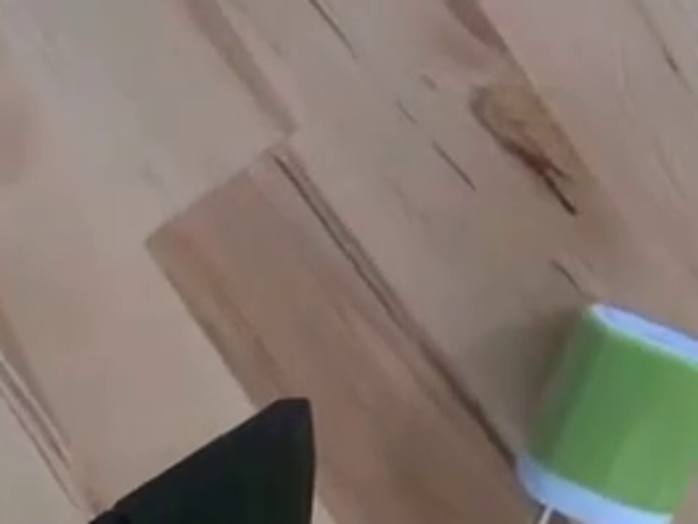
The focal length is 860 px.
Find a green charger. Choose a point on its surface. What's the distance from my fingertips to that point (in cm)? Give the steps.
Where the fingertips would meet: pixel (536, 432), depth ~ 10.9 cm
Green charger: pixel (620, 443), depth ~ 14.8 cm
Forward = object depth - fingertip depth = 14.8 - 10.9 = 3.9 cm
Right of the fingertips ~ 1.8 cm
Down from the fingertips ~ 0.8 cm
Total distance = sqrt(forward**2 + right**2 + down**2) = sqrt(3.9**2 + 1.8**2 + 0.8**2) = 4.4 cm
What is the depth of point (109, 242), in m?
0.19
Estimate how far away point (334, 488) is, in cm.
19.0
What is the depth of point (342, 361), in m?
0.18
